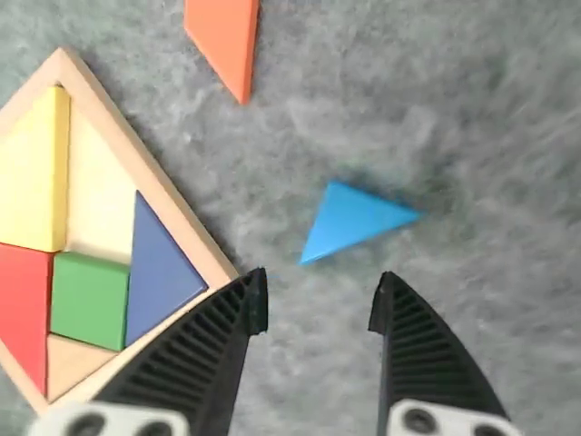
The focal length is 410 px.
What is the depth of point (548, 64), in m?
0.134
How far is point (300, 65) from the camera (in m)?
0.152
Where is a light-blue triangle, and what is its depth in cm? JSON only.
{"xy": [355, 222], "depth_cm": 14.7}
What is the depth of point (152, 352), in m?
0.089
